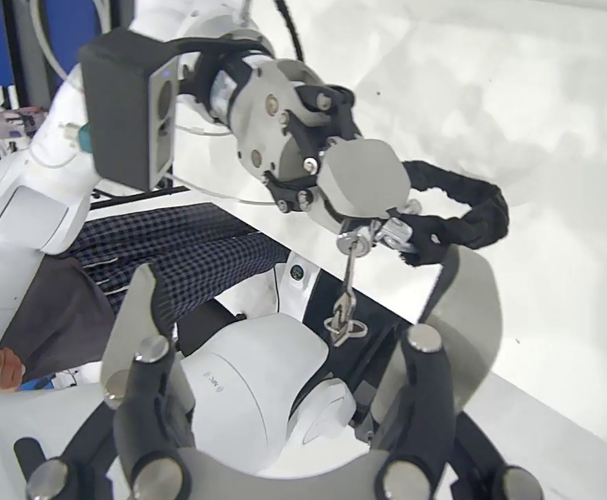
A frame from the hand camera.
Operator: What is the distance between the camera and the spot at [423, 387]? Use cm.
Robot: 7.4cm.
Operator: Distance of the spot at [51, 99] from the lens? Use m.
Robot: 0.844m.
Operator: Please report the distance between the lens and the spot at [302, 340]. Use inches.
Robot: 23.1in.
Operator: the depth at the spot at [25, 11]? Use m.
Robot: 0.824m.
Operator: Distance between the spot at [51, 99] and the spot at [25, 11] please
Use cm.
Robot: 25.5cm.
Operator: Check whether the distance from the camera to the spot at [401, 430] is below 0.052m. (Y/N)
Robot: N.
